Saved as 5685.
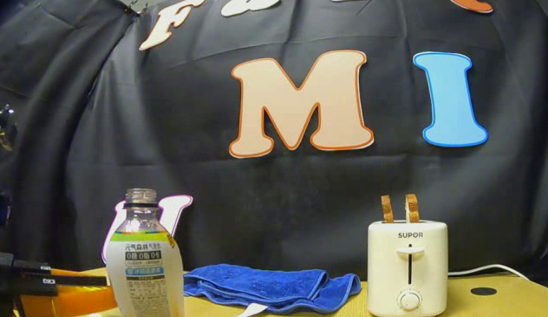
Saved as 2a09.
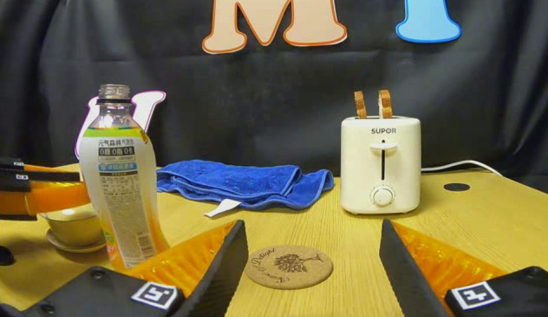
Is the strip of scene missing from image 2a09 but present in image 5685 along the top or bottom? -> top
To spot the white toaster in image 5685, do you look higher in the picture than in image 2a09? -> no
